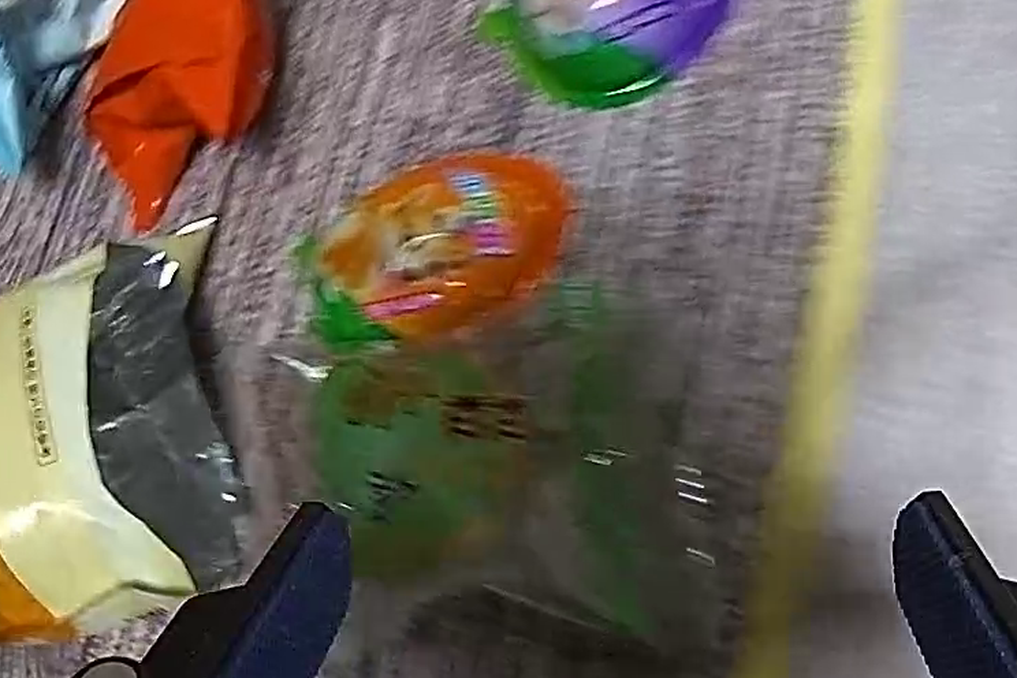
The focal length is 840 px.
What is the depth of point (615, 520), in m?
0.16
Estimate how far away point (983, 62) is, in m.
0.19
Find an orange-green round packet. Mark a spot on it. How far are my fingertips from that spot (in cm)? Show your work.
Where the fingertips would meet: pixel (631, 521), depth ≈ 12.9 cm
Orange-green round packet: pixel (457, 239), depth ≈ 18.1 cm
Forward = object depth - fingertip depth = 18.1 - 12.9 = 5.2 cm
Right of the fingertips ≈ -3.8 cm
Down from the fingertips ≈ -4.7 cm
Total distance = sqrt(forward^2 + right^2 + down^2) = sqrt(5.2^2 + (-3.8)^2 + (-4.7)^2) = 8.0 cm
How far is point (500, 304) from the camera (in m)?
0.19
